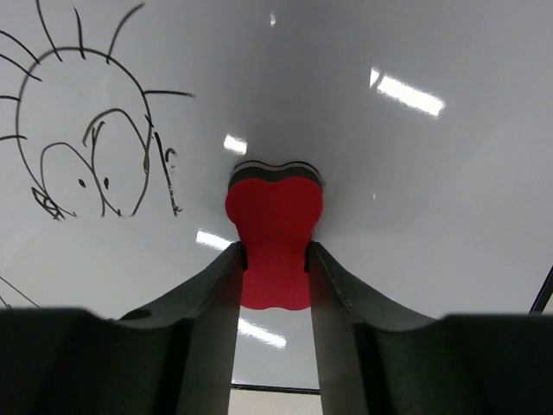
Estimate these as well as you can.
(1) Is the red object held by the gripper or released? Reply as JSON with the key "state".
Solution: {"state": "held"}
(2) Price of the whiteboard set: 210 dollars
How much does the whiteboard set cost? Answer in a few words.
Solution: 210 dollars
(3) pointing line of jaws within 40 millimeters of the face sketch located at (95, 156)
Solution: Nope.
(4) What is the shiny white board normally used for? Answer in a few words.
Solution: Writing and drawing with markers
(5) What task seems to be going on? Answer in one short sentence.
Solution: The gripper seems to be wiping marker drawings off a whiteboard with a red eraser.
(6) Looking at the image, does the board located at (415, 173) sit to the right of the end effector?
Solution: Yep.
